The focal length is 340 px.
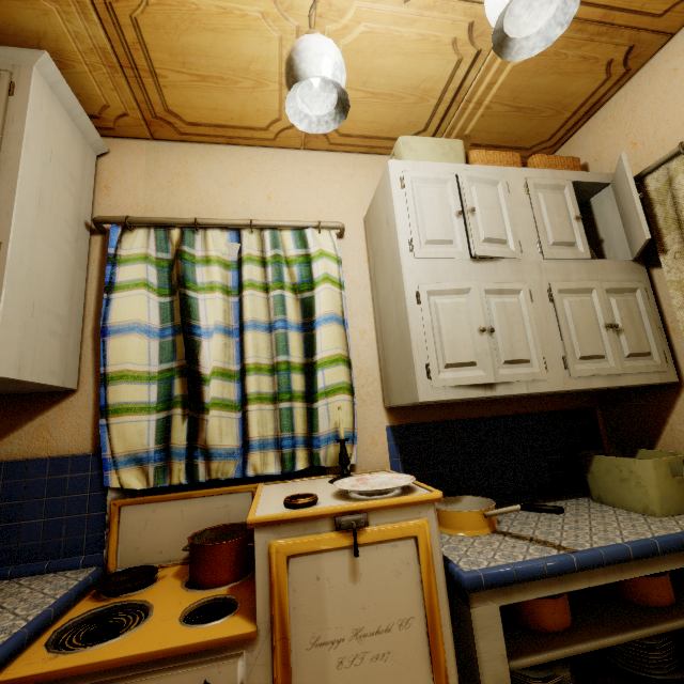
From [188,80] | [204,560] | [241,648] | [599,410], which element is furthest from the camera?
[599,410]

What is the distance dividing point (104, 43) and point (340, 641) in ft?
7.77

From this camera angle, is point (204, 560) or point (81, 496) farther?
point (81, 496)

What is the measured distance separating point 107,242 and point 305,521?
167 cm

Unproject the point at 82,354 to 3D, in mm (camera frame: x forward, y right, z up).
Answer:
(1612, -1222, -58)

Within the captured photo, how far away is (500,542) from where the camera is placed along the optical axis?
4.25ft

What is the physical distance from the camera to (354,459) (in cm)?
166

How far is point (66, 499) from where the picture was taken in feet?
4.75

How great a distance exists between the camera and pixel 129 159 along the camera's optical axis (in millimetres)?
1871

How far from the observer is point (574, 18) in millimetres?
1486

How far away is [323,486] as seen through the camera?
1414 millimetres

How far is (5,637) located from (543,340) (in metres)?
2.07

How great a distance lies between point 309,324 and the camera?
1.75 meters

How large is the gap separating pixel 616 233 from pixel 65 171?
2.71 m

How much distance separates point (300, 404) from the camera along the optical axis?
1.69 meters

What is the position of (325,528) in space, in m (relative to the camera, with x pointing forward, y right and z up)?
(1.04, -0.05, -0.57)

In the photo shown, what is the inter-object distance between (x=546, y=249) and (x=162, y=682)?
2.08 metres

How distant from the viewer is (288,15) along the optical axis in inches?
54.6

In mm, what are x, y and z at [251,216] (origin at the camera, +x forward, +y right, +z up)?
(1922, -507, 706)

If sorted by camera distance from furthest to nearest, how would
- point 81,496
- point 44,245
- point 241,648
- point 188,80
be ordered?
point 188,80 → point 81,496 → point 44,245 → point 241,648

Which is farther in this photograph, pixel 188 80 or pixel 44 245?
pixel 188 80

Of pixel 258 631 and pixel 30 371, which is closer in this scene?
pixel 258 631

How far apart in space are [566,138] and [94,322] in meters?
2.93
